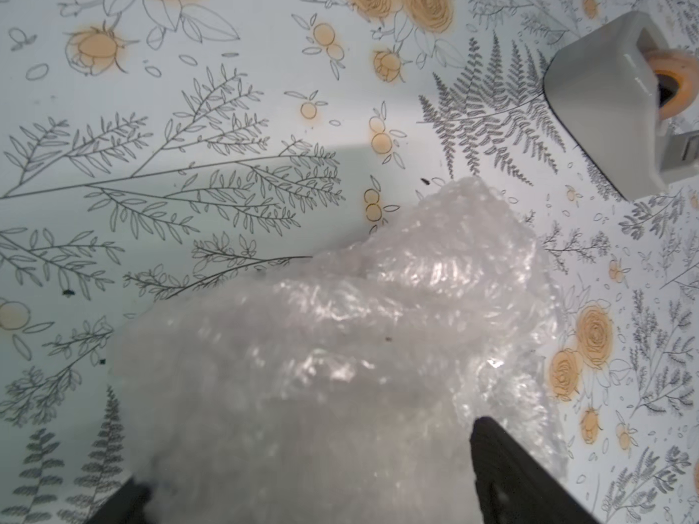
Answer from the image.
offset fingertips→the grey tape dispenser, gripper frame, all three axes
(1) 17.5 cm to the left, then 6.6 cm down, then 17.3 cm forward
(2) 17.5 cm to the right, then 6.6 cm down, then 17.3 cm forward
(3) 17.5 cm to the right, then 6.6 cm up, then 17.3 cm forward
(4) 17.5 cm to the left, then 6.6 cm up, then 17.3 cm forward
3
